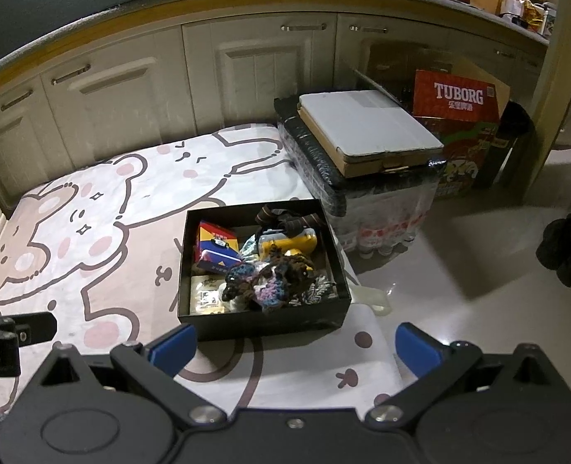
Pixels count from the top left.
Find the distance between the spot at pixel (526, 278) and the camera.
Approximately 0.610 m
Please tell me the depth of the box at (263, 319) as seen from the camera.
Approximately 0.337 m
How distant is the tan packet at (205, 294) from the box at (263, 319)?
Approximately 0.092 m
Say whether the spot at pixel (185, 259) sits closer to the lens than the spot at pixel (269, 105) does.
Yes
